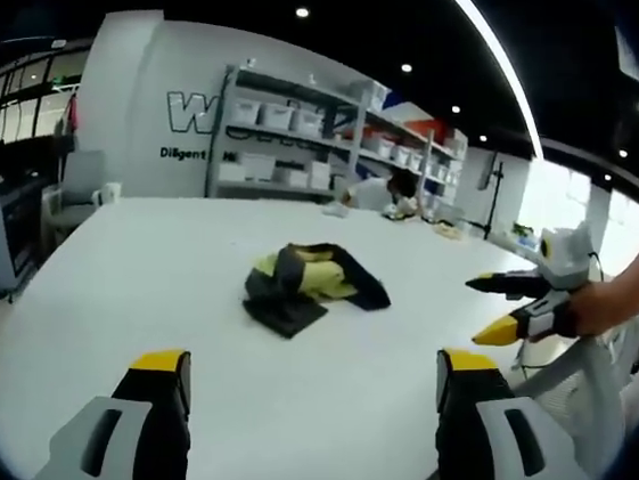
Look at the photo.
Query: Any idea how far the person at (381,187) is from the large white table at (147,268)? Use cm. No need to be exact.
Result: ~189 cm.
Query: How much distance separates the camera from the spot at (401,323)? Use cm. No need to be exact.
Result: ~40 cm.
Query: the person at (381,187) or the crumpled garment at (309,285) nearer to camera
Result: The crumpled garment.
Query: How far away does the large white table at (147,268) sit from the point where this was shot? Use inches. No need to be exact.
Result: ~15 in.
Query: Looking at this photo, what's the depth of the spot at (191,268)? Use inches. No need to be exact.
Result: ~17 in.
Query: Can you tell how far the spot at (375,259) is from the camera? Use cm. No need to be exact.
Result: ~69 cm.
